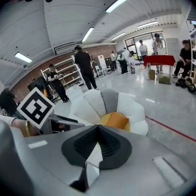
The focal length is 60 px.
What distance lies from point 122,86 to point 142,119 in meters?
1.409

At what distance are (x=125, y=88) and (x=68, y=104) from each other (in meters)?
2.001

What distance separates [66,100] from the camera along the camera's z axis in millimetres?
2235

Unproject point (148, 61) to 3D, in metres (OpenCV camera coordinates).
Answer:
(1.393, -1.021, 1.126)

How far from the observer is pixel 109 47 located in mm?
4237

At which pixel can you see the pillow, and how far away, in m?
(116, 119), 0.504 m

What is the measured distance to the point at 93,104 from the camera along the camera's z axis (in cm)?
68.8

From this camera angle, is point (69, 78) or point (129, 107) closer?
point (129, 107)

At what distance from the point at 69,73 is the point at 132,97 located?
3433 mm

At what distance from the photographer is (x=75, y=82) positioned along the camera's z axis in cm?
361.3

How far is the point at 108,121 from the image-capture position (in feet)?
1.732

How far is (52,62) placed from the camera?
277.2cm

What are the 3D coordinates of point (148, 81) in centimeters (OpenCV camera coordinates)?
(157.2, -53.2, 142.5)

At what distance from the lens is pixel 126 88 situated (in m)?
1.521

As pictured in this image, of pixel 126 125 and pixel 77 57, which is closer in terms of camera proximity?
pixel 126 125

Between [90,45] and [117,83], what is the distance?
3.810 m

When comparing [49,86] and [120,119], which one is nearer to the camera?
[120,119]

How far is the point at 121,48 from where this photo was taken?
13.714 feet
